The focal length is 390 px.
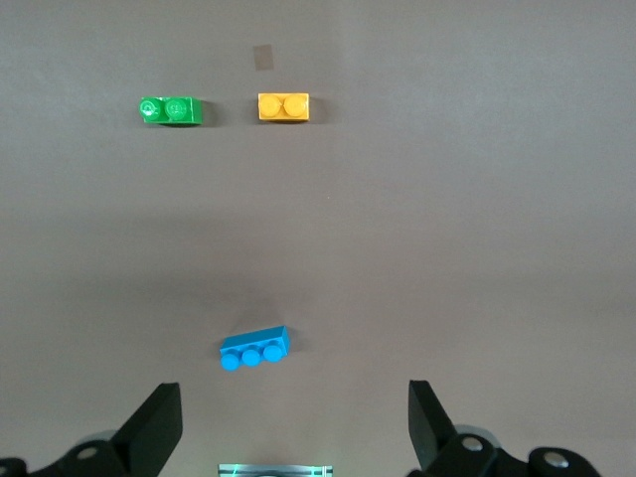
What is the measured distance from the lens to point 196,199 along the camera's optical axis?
54.8 centimetres

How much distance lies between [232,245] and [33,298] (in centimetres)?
32.6

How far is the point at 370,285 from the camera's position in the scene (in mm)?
580

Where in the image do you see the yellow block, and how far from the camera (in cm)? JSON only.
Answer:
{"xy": [282, 105], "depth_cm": 47.7}

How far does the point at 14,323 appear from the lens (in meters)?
0.60

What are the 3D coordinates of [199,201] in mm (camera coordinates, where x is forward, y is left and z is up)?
(549, 174, 59)

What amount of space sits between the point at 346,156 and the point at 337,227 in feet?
0.33

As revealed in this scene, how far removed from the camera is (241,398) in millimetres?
636

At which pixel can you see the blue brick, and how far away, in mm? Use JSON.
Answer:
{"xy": [254, 348], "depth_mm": 567}

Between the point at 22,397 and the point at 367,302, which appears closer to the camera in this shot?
the point at 367,302

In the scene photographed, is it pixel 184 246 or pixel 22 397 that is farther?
pixel 22 397

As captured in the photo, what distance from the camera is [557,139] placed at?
519mm

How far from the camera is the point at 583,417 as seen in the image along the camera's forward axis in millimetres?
638

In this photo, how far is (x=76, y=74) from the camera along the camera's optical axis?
0.50 meters

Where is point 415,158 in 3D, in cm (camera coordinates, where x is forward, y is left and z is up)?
(52.9, -13.0, 11.6)

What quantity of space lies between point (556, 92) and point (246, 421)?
0.68m

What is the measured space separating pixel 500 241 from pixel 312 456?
47.7 cm

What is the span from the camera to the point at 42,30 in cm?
49.1

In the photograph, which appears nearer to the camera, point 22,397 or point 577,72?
point 577,72

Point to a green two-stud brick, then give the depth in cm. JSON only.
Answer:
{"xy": [172, 109], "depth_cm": 47.1}
